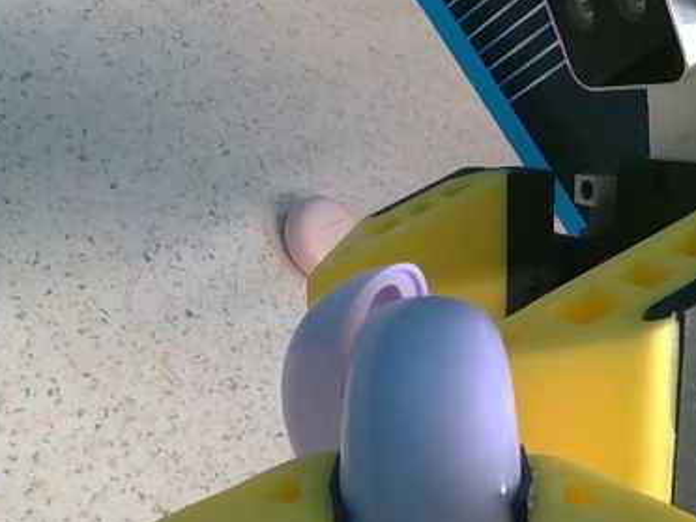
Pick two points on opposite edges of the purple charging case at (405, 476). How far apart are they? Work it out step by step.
Real span ≈ 2.0 cm
Endpoints: (339, 485), (521, 461)
Span in pixels = √((521 − 339)² + (485 − 461)²) = 184 px
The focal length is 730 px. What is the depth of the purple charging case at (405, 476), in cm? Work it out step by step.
Distance from the camera = focal length × real span / span in pixels = 730 × 2.0 / 184 = 7.9 cm
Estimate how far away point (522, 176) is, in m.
0.20
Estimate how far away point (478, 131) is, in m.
0.62
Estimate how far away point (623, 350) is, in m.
0.10
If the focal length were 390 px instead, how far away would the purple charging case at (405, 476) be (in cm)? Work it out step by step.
Distance from the camera = focal length × real span / span in pixels = 390 × 2.0 / 184 = 4.2 cm
